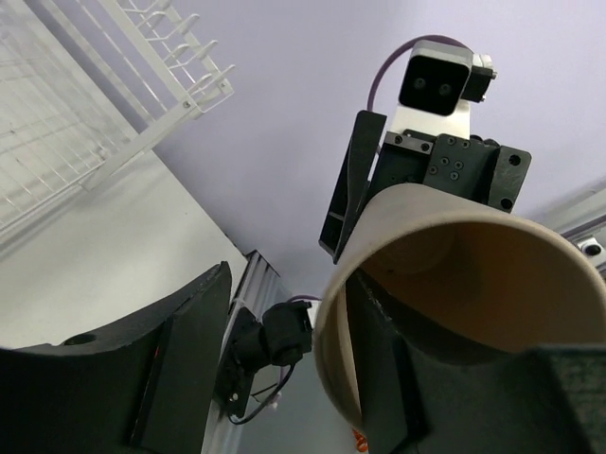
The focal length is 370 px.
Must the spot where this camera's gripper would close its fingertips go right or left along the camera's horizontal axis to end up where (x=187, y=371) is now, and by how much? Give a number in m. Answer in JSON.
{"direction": "left", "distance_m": 0.024}

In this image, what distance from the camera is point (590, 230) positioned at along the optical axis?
2.433 feet

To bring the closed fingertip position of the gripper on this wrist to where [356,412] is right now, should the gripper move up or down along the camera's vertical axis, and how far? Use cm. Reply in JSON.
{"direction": "down", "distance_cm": 4.3}

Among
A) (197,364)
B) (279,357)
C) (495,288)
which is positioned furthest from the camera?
(279,357)

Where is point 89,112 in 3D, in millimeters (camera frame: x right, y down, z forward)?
(-357, -198, 617)

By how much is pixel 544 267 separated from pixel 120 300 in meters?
0.496

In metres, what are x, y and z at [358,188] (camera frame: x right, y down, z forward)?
(0.036, -0.026, 0.239)

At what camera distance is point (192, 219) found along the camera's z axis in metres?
0.720

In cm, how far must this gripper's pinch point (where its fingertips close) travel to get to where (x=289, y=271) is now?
74.1

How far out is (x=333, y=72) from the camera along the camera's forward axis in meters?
0.670

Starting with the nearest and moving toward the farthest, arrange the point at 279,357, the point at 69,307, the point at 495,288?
the point at 495,288 < the point at 69,307 < the point at 279,357

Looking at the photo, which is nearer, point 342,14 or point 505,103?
point 342,14

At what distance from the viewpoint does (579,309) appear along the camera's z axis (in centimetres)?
10.6

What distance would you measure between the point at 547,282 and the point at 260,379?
0.598 meters

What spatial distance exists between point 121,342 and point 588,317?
0.393 ft

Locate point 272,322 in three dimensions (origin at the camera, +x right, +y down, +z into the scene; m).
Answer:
(-0.045, 0.142, 0.566)

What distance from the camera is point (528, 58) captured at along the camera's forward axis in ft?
2.113

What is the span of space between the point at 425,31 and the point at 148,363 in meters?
0.709

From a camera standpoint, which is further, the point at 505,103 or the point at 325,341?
the point at 505,103

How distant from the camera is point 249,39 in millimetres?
655

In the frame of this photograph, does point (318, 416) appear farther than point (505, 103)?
Yes

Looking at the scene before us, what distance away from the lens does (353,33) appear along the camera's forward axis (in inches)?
25.14

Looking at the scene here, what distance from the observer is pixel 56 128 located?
1.779 ft

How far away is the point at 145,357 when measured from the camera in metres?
0.073

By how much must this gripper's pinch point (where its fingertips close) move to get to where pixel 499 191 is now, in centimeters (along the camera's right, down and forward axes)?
(13.4, -4.2, 8.9)

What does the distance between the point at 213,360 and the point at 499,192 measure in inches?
8.09

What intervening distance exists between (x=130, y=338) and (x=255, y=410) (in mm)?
562
